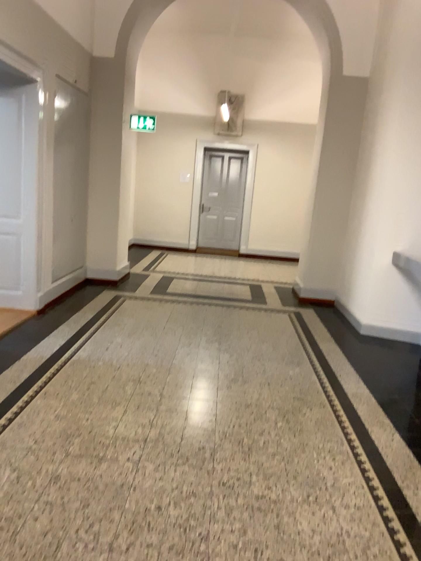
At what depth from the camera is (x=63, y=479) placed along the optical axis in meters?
2.33

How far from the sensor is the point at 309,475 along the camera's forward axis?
255 cm

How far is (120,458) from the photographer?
255 cm

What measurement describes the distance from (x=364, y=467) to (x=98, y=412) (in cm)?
165

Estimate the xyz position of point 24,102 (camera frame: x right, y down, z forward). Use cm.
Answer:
(-184, -172, 459)

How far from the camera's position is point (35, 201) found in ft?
15.4

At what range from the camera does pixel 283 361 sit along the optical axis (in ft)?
13.8

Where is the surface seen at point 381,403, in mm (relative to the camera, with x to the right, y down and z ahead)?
(1266, 926, 3490)

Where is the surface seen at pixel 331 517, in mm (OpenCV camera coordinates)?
(570, 1135, 2232)

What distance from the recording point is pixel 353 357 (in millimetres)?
4480

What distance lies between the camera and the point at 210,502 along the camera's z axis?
7.45 ft

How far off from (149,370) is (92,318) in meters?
1.43

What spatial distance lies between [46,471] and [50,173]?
3.33 metres

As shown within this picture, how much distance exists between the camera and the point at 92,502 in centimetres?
219

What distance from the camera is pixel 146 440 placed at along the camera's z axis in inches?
108

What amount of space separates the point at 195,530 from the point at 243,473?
52 centimetres

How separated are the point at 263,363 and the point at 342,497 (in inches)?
69.7

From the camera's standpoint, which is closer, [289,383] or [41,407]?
[41,407]

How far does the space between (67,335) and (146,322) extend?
0.89 metres
